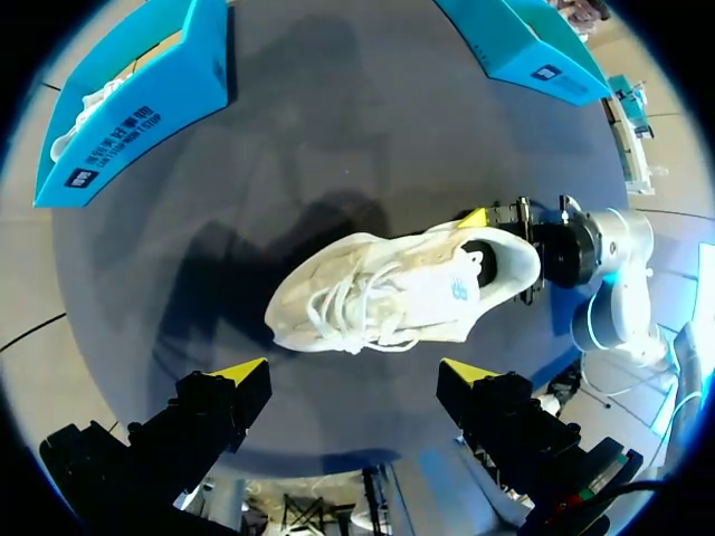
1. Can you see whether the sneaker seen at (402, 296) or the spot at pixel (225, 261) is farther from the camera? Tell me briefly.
My answer is the spot at pixel (225, 261).
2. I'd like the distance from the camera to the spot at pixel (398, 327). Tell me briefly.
The camera is 0.192 metres from the spot at pixel (398, 327).
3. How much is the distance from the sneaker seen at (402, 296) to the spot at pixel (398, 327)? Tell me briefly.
About 0.028 metres.
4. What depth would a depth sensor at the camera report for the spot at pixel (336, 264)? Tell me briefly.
0.221 metres or so.
